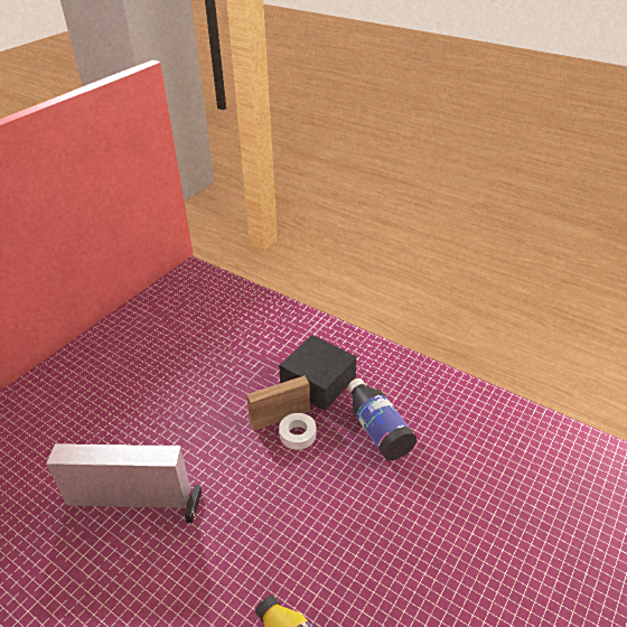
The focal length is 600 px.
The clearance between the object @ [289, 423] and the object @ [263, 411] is 0.7 cm.
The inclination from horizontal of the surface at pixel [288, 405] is 90 degrees.
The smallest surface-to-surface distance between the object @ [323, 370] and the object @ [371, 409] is 1.6 cm.
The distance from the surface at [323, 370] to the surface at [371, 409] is 11.7 cm.
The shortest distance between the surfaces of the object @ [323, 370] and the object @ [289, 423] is 3.7 cm.
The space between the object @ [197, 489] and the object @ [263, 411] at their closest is 13.7 cm.
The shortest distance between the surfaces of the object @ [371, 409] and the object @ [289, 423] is 6.6 cm.
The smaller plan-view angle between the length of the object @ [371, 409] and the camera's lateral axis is 64 degrees.
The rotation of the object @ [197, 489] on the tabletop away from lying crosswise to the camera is 82 degrees.
